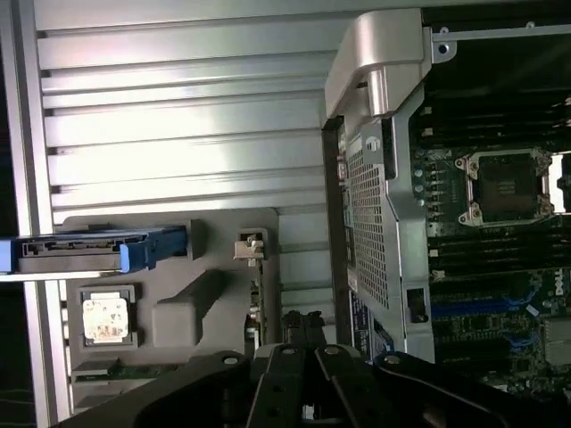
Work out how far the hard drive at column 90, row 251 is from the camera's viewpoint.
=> I'd estimate 21.0 cm.
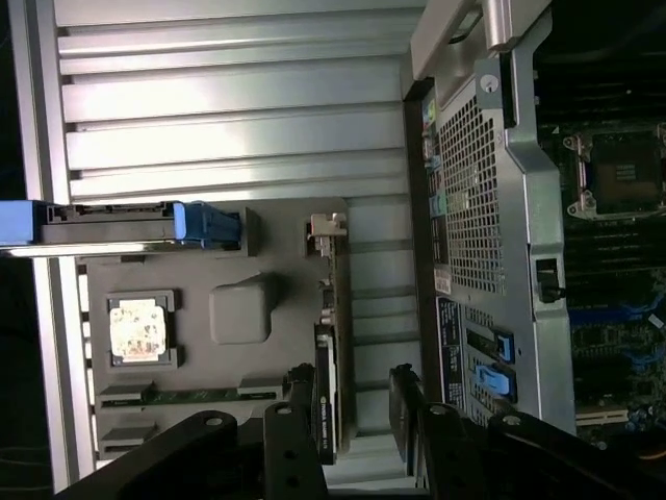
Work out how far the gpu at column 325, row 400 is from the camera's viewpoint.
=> I'd estimate 27.2 cm.
